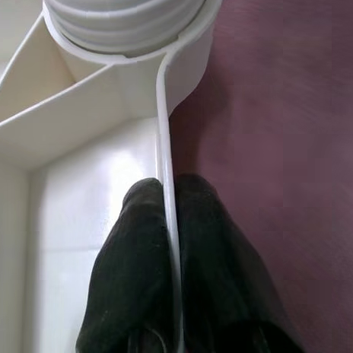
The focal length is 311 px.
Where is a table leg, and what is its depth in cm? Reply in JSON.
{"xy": [122, 19], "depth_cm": 8.4}
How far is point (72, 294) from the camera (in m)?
0.122
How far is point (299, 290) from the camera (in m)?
0.104
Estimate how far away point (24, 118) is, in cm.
11.1
